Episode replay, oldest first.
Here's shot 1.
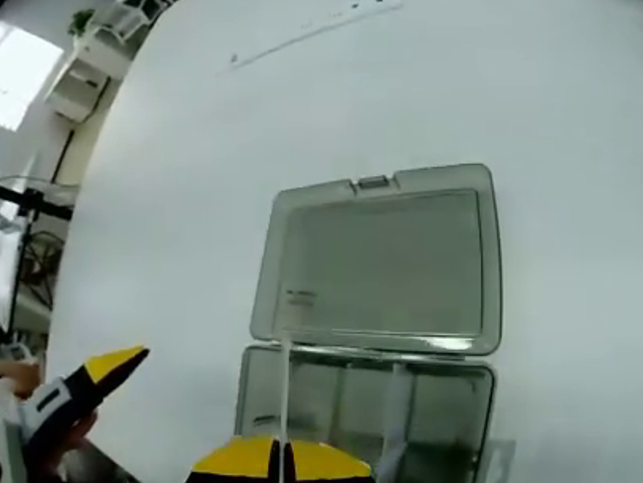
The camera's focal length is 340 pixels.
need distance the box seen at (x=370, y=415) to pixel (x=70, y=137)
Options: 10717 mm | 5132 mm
5132 mm
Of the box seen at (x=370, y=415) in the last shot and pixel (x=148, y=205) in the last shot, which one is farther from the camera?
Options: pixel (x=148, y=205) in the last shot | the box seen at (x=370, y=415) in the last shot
pixel (x=148, y=205) in the last shot
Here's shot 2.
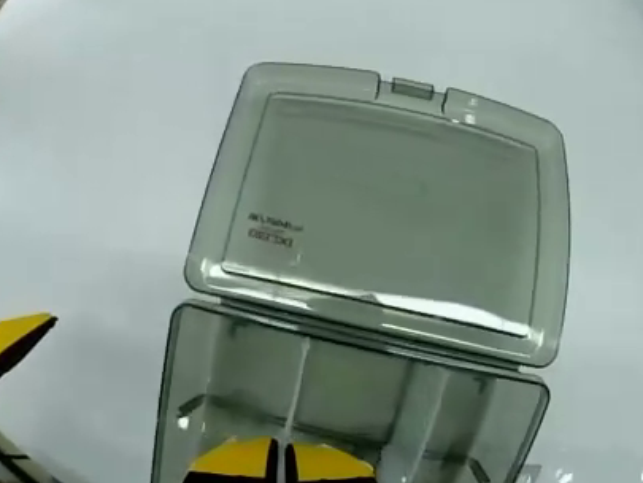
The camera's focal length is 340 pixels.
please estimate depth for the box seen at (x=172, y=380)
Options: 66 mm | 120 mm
120 mm
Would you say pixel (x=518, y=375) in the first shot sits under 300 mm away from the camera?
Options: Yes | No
Yes
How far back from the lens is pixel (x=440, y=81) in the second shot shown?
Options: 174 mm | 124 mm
174 mm
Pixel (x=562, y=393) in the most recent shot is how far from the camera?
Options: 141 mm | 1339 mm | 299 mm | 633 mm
141 mm
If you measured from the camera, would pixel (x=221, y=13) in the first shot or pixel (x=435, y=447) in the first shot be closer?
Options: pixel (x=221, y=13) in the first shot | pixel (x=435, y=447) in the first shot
pixel (x=435, y=447) in the first shot
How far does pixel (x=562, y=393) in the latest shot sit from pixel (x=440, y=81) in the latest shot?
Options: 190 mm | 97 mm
190 mm
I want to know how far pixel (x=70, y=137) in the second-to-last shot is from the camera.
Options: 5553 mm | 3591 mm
3591 mm
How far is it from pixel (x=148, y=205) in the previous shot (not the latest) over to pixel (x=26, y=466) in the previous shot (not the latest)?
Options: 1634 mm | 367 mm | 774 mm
367 mm
